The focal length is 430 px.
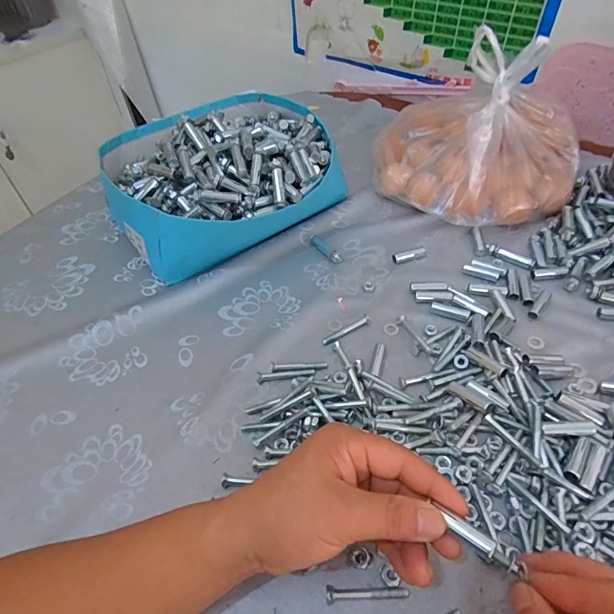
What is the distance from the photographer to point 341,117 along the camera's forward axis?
0.76m

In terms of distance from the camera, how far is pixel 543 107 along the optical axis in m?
0.53

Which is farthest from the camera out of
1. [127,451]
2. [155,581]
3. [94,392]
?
[94,392]

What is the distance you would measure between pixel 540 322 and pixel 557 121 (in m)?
0.27

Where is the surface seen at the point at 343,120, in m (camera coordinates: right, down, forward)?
(0.064, -0.325, 0.754)

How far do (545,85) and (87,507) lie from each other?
804 millimetres

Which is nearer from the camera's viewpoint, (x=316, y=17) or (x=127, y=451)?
(x=127, y=451)

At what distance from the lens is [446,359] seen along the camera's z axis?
41.5cm

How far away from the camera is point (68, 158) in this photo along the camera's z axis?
120.5cm

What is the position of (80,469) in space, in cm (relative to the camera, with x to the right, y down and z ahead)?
(-19.4, 13.9, 37.1)

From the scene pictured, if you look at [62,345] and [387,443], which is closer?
[387,443]

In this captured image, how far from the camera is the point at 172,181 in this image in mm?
494

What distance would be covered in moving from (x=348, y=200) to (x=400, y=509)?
441mm

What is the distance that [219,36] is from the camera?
39.23 inches

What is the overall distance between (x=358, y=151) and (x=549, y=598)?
2.049 feet

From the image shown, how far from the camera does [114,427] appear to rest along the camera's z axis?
1.298 feet

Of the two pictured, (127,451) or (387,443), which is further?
(127,451)

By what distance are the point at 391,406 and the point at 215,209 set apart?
278 millimetres

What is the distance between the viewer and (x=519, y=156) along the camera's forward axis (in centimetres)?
52.2

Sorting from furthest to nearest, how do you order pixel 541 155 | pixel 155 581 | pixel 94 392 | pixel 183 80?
pixel 183 80, pixel 541 155, pixel 94 392, pixel 155 581

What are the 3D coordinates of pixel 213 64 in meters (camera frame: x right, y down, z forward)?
(-0.226, -0.589, 1.048)

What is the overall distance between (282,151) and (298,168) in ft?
0.09

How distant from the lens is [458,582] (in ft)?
0.99
